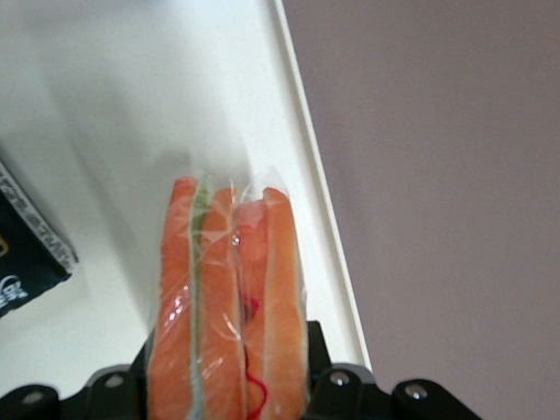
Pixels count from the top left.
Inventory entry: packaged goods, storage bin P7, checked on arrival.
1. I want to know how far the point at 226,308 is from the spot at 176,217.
approximately 4 cm
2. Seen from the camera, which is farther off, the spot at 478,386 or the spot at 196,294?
the spot at 478,386
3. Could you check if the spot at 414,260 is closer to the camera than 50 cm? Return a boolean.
true
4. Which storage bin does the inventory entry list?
The entry lists storage bin P7.
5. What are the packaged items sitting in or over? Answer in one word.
Tray
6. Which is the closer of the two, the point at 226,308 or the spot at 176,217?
the point at 226,308
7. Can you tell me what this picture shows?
A robot gripper is at a clear plastic package of long orange pieces over a white tray, with part of a black packet at the left edge.
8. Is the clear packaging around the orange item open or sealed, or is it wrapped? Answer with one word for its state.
Wrapped
